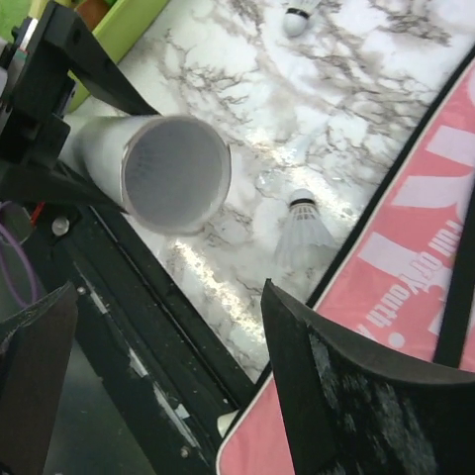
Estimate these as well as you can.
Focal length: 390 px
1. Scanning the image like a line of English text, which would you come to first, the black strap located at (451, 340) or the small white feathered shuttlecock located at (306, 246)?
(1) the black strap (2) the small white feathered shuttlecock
2
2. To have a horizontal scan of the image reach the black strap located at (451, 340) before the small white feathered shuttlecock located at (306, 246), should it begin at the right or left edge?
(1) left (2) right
2
